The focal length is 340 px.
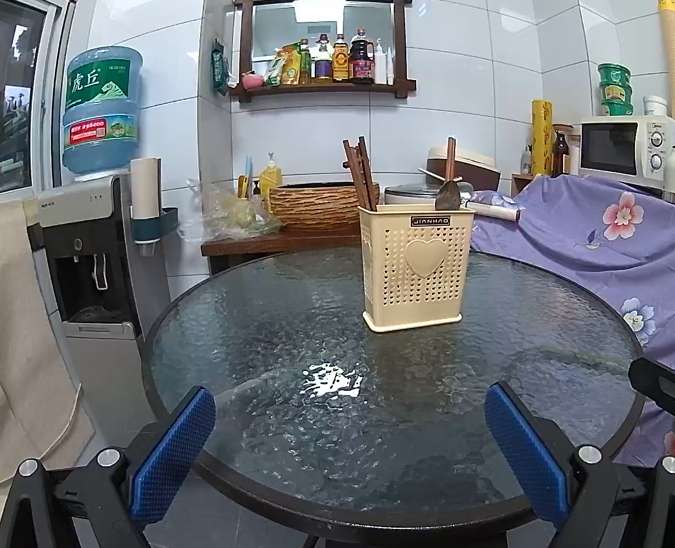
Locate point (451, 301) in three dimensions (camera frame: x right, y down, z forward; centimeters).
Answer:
(15.6, 3.7, 44.2)

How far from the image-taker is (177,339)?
1.403 feet

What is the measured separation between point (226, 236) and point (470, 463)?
38.33 inches

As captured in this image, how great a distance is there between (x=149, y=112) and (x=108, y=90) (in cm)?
22.2

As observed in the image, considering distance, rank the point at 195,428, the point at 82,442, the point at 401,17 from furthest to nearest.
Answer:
the point at 401,17
the point at 82,442
the point at 195,428

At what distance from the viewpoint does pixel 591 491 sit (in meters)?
0.05

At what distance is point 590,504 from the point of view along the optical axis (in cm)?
4.3

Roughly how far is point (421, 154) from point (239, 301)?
3.767ft

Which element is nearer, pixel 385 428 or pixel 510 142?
pixel 385 428

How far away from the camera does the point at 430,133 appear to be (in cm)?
136.5

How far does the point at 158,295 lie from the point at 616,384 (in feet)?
3.85

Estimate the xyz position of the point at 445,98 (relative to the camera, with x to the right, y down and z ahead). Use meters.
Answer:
(0.475, -0.795, 1.313)

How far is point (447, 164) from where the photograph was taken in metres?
0.46

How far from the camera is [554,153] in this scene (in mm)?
1112

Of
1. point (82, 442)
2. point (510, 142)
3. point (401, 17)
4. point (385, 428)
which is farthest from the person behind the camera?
point (510, 142)

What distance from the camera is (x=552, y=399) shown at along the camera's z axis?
0.28 metres

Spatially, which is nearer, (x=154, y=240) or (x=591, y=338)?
(x=591, y=338)

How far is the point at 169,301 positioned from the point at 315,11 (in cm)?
136.5

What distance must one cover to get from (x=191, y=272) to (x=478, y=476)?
3.561ft

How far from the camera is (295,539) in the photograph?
737 mm

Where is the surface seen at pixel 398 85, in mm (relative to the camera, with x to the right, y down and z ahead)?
(244, -788, 1229)

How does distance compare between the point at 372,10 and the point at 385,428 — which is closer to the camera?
the point at 385,428

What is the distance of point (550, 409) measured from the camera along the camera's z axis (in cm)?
26.3
